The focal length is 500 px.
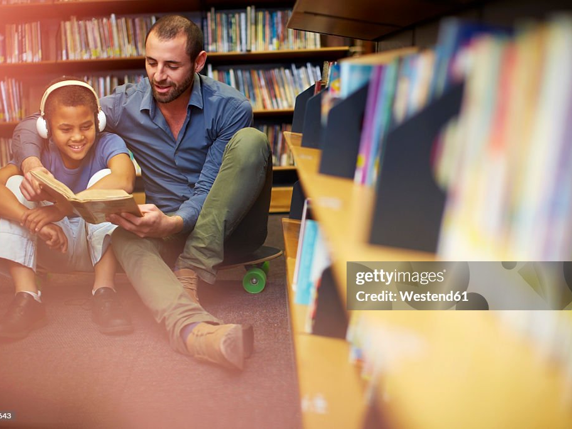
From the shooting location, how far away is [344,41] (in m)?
3.09

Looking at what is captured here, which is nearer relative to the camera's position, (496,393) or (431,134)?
(496,393)

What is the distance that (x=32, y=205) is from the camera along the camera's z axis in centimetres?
155

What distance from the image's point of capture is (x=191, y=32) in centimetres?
179

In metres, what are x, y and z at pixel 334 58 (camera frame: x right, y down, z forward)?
(0.31, -1.00, 3.18)

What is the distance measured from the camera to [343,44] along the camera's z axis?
3.08 meters

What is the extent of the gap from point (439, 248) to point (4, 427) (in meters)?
0.99

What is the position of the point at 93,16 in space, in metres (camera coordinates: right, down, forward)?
(-1.19, -1.23, 3.07)

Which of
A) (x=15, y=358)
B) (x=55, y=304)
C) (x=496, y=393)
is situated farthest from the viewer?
(x=55, y=304)

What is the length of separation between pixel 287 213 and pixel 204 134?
1.46m

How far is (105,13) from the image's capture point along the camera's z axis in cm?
309

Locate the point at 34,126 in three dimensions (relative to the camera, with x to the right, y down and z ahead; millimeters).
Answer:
(-860, -300, 1694)

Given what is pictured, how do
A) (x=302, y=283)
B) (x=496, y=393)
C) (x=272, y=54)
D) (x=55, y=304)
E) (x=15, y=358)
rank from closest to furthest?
1. (x=496, y=393)
2. (x=302, y=283)
3. (x=15, y=358)
4. (x=55, y=304)
5. (x=272, y=54)

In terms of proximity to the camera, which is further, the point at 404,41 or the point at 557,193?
the point at 404,41

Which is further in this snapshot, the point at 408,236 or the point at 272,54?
the point at 272,54

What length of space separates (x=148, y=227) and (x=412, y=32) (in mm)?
947

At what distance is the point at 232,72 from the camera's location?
10.2 feet

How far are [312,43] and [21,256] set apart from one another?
7.20 ft

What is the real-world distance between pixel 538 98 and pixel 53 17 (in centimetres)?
343

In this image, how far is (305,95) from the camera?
1.69 meters

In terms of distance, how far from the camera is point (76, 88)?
1726mm

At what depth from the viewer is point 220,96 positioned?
181 centimetres

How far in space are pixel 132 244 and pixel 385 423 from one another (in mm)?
998
